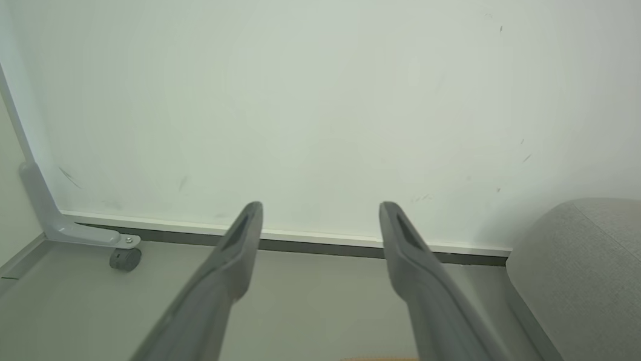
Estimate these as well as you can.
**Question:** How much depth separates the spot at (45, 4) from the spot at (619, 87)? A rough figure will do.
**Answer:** 10 centimeters.

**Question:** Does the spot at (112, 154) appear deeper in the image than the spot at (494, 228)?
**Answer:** No.

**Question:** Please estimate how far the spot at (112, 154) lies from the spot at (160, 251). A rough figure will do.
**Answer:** 27 centimeters.

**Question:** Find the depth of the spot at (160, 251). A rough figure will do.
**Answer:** 76 centimeters.

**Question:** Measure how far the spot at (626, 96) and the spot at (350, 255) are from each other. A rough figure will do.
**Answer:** 74 centimeters.

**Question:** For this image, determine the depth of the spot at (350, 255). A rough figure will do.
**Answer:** 83 centimeters.

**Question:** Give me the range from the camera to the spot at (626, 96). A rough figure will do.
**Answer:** 61 centimeters.

